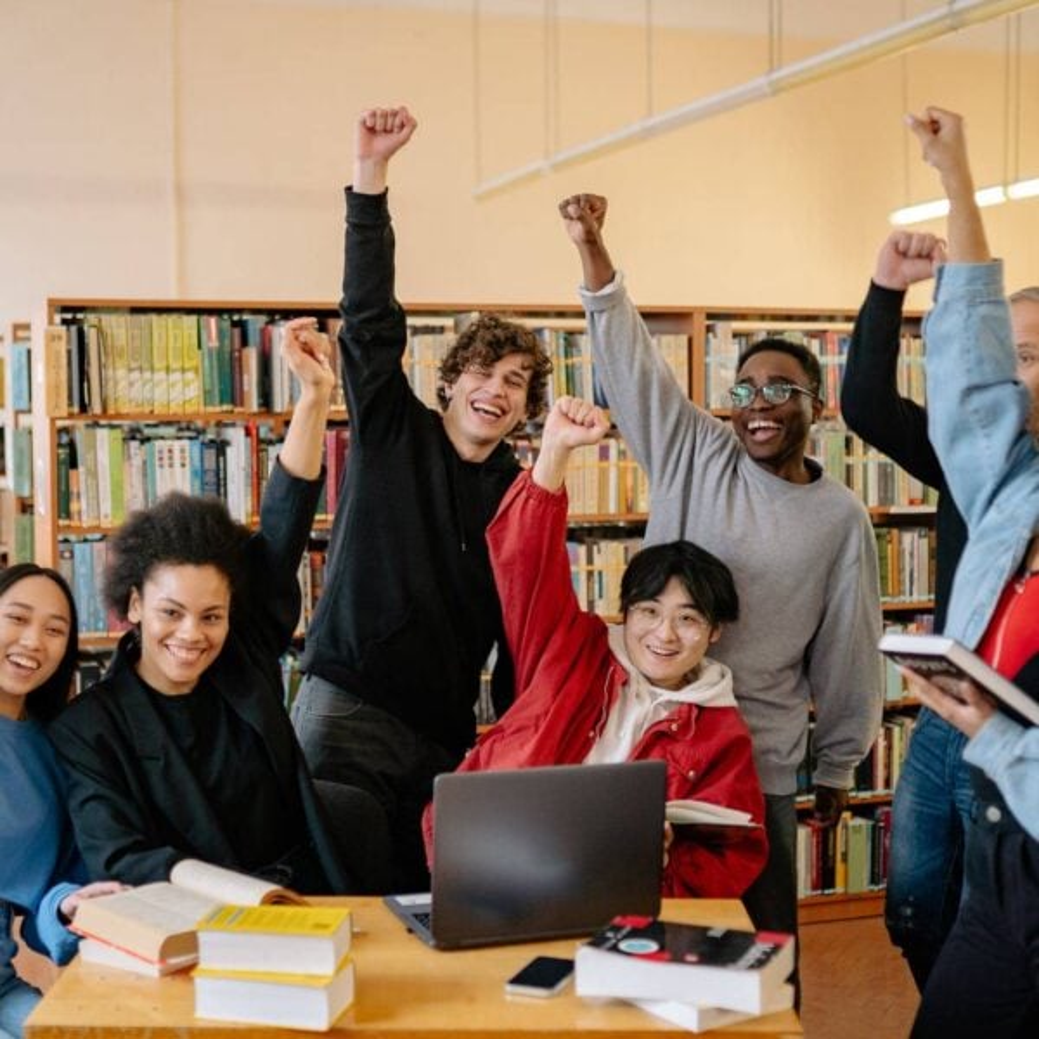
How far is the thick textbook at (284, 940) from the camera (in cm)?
178.5
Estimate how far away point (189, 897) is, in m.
1.95
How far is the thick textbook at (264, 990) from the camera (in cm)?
177.1
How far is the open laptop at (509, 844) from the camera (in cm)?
201.4
